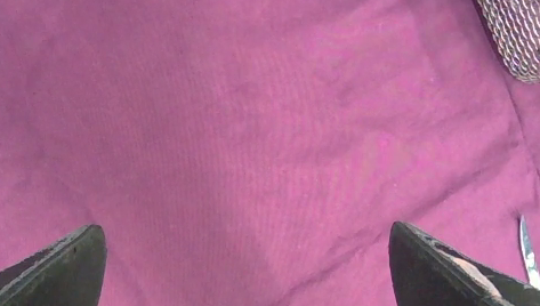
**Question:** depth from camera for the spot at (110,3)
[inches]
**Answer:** 11.5

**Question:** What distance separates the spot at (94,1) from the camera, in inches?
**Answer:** 11.4

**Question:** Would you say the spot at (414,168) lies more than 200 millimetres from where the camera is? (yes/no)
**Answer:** Yes.

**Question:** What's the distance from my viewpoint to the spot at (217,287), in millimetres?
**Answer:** 323

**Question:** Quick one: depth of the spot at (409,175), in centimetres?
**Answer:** 36.9

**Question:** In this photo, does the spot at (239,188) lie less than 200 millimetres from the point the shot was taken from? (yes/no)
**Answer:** No.

